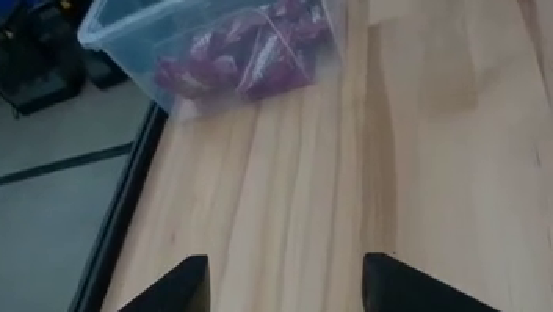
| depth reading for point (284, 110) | 52.4cm |
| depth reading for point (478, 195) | 36.6cm |
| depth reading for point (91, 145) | 238.5cm |
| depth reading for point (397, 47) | 50.5cm |
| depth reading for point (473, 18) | 48.5cm |
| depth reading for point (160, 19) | 46.6cm |
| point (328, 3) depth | 49.4cm |
